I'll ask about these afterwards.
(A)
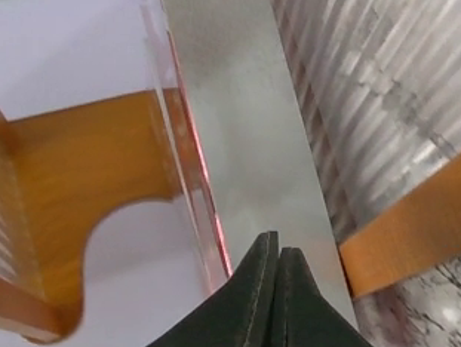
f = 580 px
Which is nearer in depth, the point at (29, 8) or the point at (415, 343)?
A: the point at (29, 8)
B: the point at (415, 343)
B: the point at (415, 343)
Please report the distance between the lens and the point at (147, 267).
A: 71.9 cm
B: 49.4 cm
B: 49.4 cm
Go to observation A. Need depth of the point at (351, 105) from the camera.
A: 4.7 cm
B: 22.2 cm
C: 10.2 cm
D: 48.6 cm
B: 22.2 cm
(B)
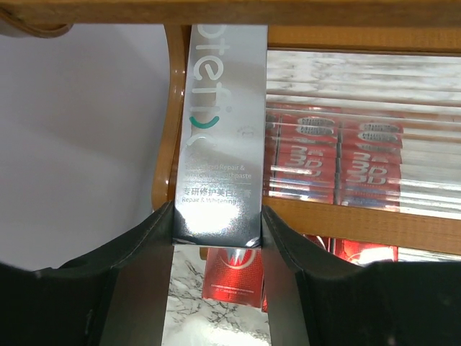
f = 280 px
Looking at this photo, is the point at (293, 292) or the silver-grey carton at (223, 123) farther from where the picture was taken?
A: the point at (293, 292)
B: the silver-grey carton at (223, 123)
B: the silver-grey carton at (223, 123)
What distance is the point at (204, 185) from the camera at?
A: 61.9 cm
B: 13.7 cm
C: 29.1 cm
B: 13.7 cm
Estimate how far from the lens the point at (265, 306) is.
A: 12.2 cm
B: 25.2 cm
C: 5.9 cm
B: 25.2 cm
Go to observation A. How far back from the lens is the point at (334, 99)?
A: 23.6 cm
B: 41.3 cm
A: 23.6 cm
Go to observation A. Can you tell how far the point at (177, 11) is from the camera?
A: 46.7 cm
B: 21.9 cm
B: 21.9 cm
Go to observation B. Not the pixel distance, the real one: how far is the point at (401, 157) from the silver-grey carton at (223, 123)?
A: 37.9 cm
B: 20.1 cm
B: 20.1 cm
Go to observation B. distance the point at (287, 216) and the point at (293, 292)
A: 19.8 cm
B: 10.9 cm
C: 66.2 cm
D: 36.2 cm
B: 10.9 cm
